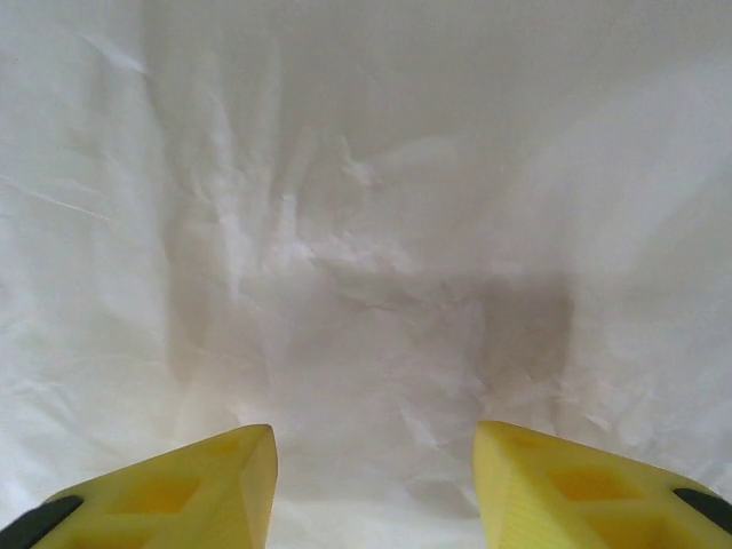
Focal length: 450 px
1. Compute the depth of the spot at 651,395 in camera coordinates.
1: 6.1 centimetres
2: 10.2 centimetres
2
2. For this image, determine the depth of the spot at 518,415.
1: 7.2 centimetres
2: 10.5 centimetres
2
3. How far does the spot at 357,436 lie from the point of view of this shot?
1: 23.2 centimetres
2: 10.9 centimetres
2
